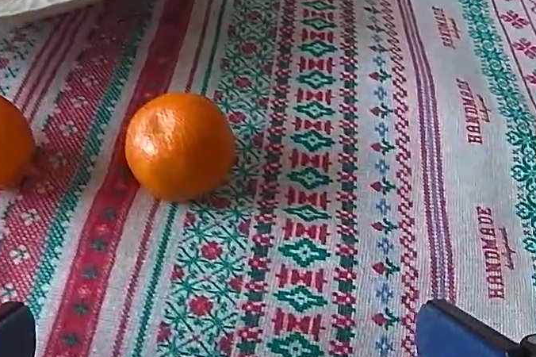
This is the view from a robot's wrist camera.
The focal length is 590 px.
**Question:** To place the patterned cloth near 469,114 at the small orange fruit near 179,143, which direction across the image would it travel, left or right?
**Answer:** left

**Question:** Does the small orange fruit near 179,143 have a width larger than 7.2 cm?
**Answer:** no

